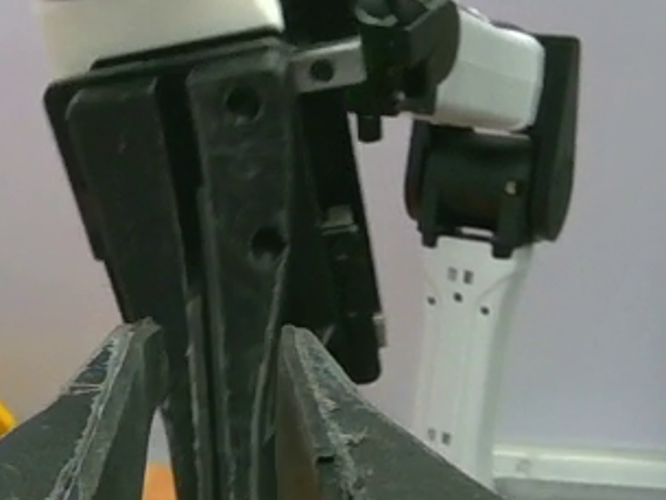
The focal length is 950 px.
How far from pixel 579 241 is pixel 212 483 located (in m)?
0.73

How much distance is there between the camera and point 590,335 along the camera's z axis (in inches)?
36.44

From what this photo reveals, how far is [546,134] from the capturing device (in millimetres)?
565

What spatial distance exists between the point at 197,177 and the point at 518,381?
2.543 ft

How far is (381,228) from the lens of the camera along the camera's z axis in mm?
898

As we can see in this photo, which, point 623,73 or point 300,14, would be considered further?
point 623,73

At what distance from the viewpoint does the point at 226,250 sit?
8.37 inches

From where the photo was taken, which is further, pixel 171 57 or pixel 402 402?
pixel 402 402

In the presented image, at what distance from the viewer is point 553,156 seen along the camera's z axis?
1.856 ft

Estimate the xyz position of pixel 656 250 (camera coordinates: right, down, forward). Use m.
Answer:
(0.286, 0.000, 0.887)

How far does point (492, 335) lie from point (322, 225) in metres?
0.36

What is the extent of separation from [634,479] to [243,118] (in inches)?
32.52

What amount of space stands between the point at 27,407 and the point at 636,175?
2.189ft

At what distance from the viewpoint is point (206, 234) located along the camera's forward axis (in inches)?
8.49

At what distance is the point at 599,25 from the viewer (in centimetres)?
81.4

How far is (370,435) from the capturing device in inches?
3.93

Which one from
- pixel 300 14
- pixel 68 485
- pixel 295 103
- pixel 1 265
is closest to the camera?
pixel 68 485

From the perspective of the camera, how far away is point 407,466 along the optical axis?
0.09m

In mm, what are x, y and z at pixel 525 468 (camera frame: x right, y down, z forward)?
(182, 211, 946)

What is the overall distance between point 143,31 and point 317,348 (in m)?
0.12

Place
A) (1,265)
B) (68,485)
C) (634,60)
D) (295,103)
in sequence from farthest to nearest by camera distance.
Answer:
(1,265)
(634,60)
(295,103)
(68,485)

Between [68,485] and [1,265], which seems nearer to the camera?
[68,485]

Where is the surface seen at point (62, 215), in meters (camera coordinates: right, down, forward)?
(-0.275, -0.035, 0.930)
